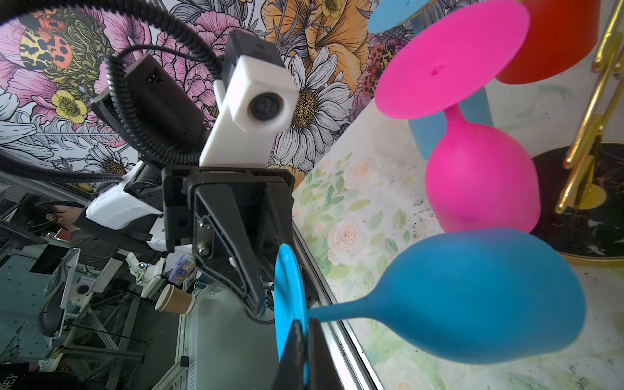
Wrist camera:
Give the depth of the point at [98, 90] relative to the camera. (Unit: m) 0.500 meters
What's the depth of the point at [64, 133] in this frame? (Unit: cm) 51.2 centimeters
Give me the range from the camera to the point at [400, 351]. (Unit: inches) 13.2 inches
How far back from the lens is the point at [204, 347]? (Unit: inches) 26.0 inches
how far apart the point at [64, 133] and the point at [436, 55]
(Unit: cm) 75.2 centimeters
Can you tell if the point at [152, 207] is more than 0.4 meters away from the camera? no
